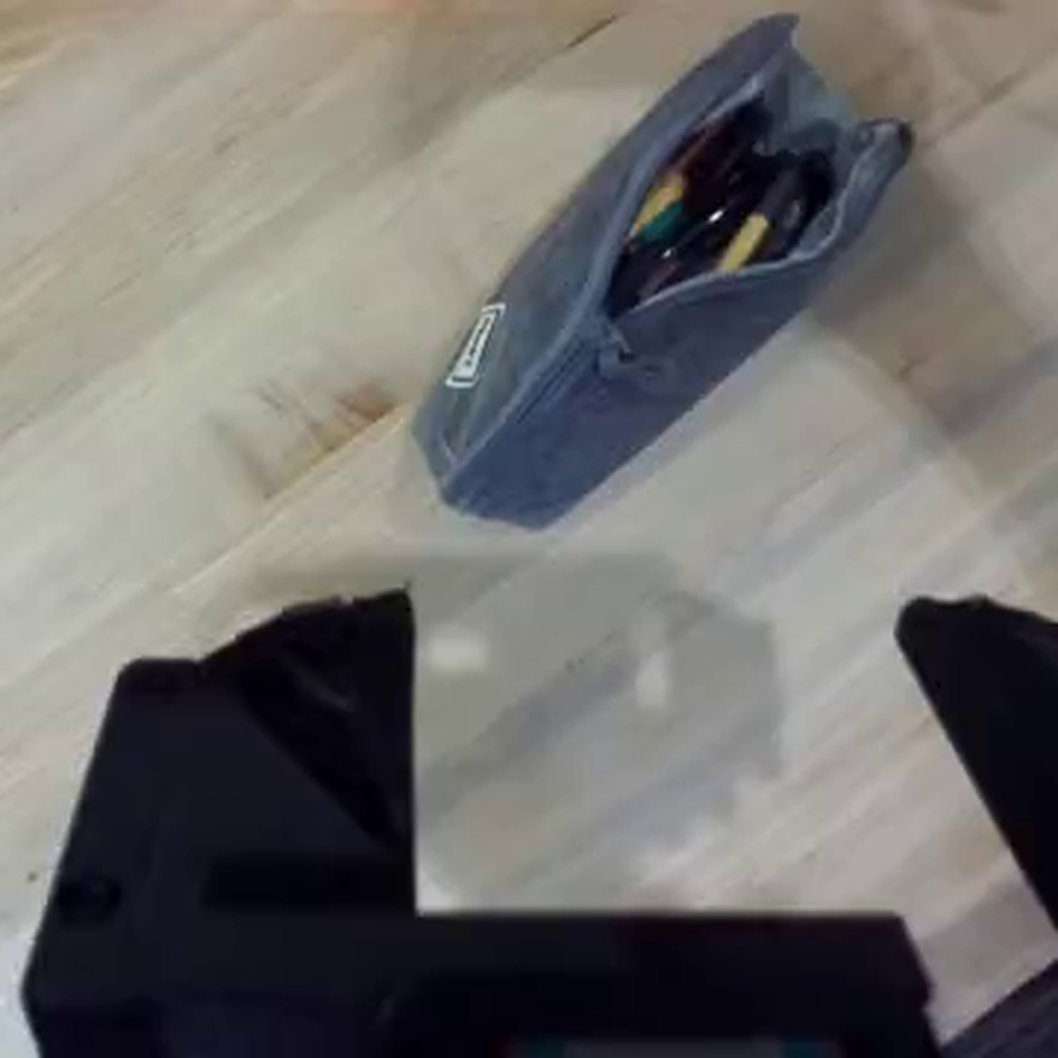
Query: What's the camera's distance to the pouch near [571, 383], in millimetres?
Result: 393 millimetres
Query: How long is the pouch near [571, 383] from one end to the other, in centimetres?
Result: 24.0 centimetres
